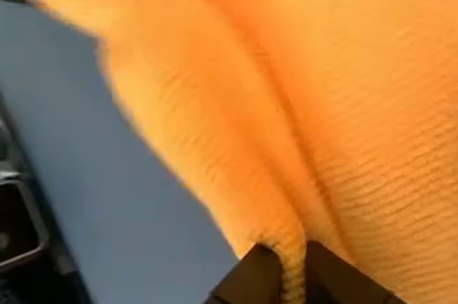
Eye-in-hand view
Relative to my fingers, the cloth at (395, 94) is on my right.
